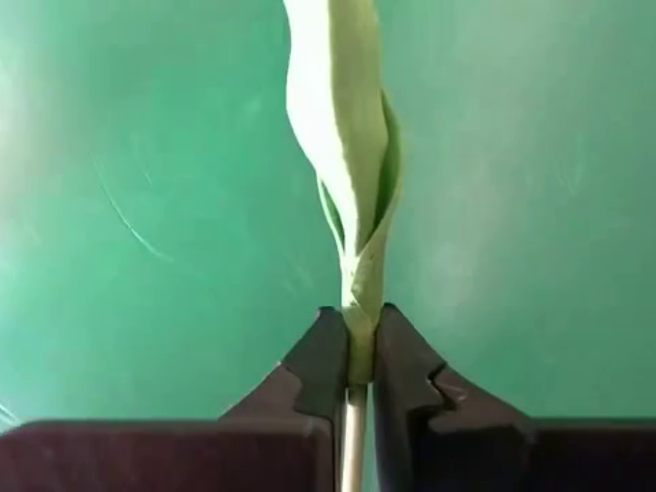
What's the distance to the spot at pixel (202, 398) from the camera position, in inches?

7.4 in

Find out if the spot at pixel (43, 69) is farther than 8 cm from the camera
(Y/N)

Y

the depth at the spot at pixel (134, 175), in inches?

7.8 in

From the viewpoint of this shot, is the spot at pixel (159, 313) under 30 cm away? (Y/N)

Y

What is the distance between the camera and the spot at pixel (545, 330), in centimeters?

17.4 cm

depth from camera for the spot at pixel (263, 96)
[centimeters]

19.6 cm

